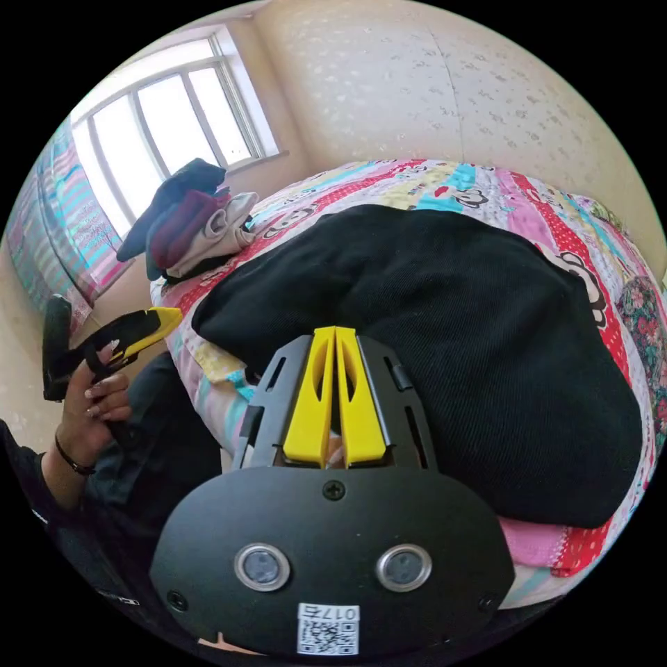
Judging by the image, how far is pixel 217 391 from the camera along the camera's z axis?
0.19 metres

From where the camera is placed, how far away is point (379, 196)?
1.535 ft

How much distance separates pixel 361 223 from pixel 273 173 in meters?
1.70

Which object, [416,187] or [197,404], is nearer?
[197,404]

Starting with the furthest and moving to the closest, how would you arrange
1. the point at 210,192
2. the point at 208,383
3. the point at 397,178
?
the point at 397,178 → the point at 210,192 → the point at 208,383

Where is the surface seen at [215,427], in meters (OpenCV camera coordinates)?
(-0.134, 0.098, 0.183)

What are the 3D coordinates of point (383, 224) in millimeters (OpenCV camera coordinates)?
(75, -177, 260)

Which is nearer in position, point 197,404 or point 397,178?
point 197,404

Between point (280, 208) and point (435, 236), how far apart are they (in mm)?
691

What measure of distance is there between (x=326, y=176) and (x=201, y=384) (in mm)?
1374

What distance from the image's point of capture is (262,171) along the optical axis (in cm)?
119.7

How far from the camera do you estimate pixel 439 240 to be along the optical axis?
0.21 metres

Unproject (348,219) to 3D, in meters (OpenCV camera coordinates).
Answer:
(0.023, -0.203, 0.288)

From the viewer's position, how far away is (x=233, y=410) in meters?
0.17

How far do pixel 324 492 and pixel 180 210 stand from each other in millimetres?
598

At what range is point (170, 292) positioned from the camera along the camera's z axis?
434 mm

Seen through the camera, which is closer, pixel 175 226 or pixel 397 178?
pixel 175 226

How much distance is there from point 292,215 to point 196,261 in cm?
32.4

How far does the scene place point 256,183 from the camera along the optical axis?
120.8cm

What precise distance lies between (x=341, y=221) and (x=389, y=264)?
0.488ft

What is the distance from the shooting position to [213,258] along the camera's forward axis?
45.4cm

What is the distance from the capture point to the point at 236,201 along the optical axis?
1.694 ft

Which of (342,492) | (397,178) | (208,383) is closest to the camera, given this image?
(342,492)
